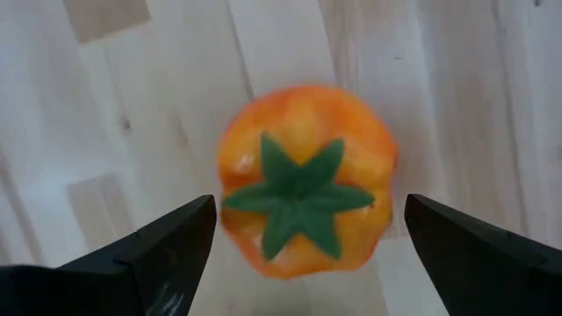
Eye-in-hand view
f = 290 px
Relative to the camera, is the spot at pixel 389,241 farther off than the tomato at 302,179? Return a boolean.
true
Between the spot at pixel 482,104 and the spot at pixel 66,142, which is at greater depth?
spot at pixel 66,142
How far is the tomato at 302,179 to the spot at pixel 405,63? (in mm) Digits only.
86
How far from the camera would you say the spot at pixel 290,61 is? (in mm) Digits only.
145
Tell me which of the spot at pixel 147,175 and the spot at pixel 405,63 is more distant from the lens.
spot at pixel 147,175
